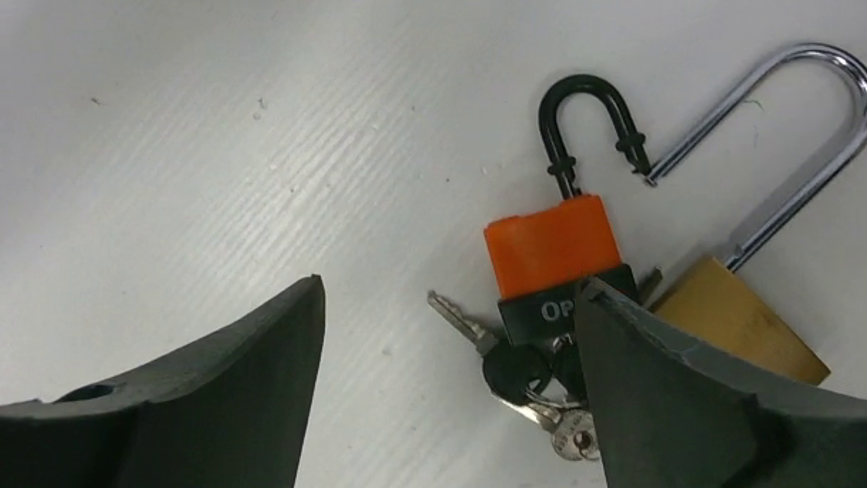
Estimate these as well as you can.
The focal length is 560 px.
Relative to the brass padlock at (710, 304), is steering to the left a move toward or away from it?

away from

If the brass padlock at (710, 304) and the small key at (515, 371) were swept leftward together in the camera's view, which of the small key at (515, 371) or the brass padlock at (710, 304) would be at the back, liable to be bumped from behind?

the brass padlock

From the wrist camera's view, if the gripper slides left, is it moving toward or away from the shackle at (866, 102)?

away from

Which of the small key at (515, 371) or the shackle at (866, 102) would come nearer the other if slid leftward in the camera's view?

the shackle

